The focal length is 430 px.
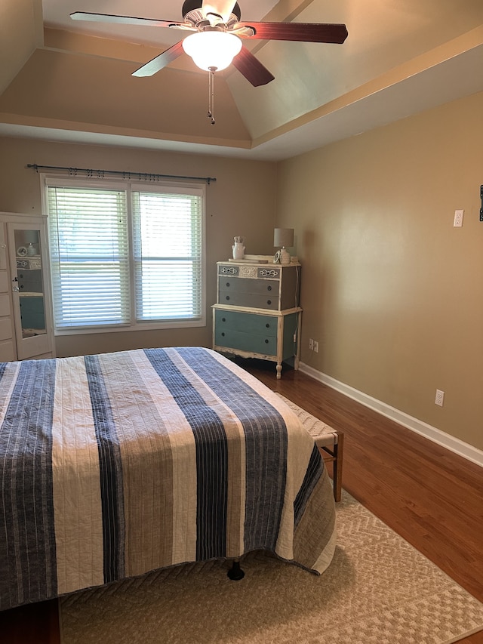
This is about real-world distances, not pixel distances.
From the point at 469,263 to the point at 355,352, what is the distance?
1.39 m

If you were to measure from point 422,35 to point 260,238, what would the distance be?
2999mm

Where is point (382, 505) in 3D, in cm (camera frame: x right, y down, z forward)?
(77, 101, 234)

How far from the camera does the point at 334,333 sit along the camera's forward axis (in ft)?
13.9

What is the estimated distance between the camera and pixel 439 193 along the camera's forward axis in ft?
9.87

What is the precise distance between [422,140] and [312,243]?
1592mm

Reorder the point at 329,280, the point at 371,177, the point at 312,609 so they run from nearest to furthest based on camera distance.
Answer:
the point at 312,609 < the point at 371,177 < the point at 329,280

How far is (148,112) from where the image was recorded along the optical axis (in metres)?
3.79

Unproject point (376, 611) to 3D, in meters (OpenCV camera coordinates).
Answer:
(0.52, 1.12, 1.66)

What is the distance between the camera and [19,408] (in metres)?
1.85

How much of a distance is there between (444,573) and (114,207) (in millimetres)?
4144

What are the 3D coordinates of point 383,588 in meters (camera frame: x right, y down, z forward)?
(0.59, 1.11, 1.77)

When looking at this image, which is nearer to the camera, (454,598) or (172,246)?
(454,598)

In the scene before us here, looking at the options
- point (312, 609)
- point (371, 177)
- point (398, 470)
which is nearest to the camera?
point (312, 609)

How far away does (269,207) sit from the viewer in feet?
17.0

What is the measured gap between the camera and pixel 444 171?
2.96m

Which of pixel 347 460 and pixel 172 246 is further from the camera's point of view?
pixel 172 246

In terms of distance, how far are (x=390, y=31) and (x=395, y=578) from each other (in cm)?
283

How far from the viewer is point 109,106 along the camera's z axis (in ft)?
11.9

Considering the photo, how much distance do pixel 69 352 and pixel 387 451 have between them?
10.8 ft

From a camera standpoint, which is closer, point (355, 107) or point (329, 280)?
point (355, 107)

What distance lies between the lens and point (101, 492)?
1.47 meters

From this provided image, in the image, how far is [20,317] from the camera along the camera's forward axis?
3871 mm
